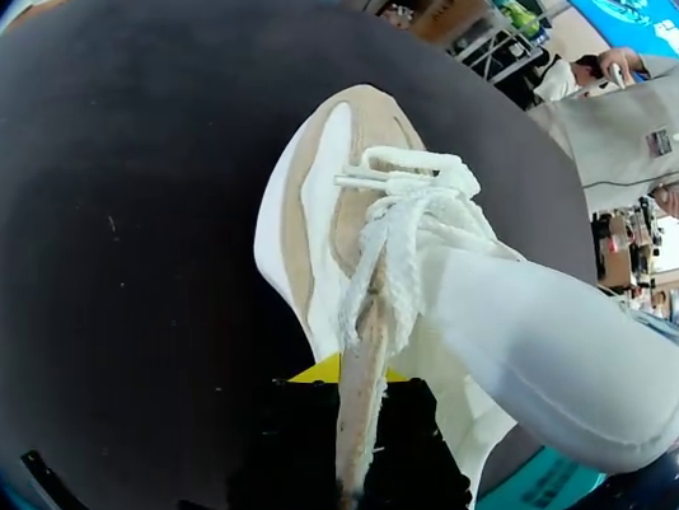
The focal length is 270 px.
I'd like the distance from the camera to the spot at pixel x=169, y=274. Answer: I'd say 0.137 metres.
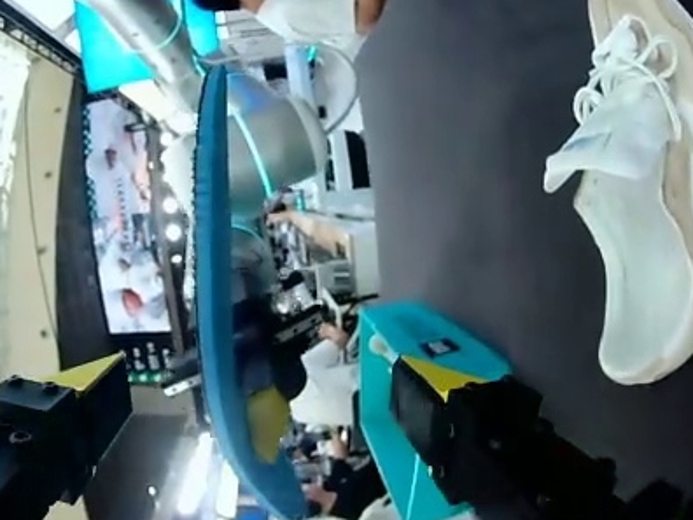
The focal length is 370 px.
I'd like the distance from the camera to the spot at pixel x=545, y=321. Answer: I'd say 0.405 metres.
